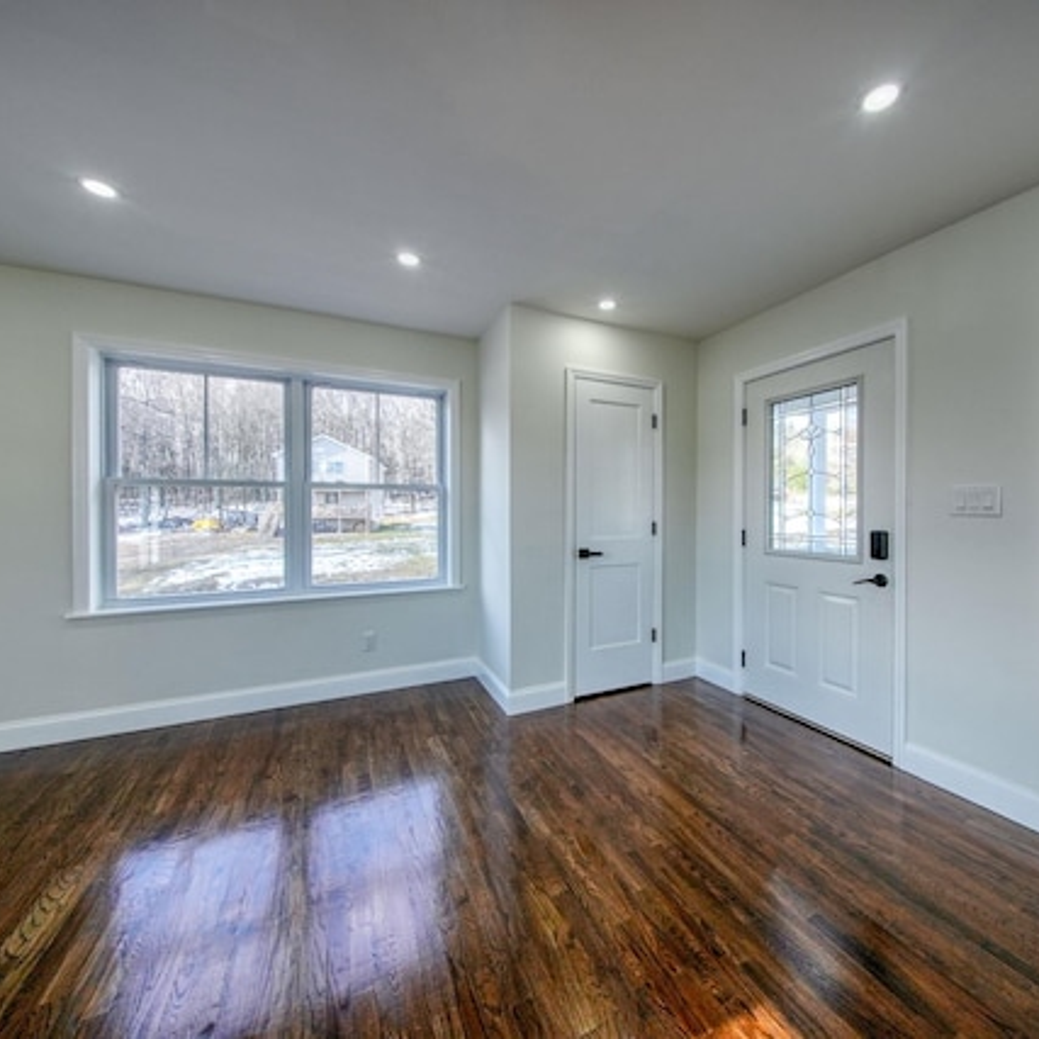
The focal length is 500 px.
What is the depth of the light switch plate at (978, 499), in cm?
215.6
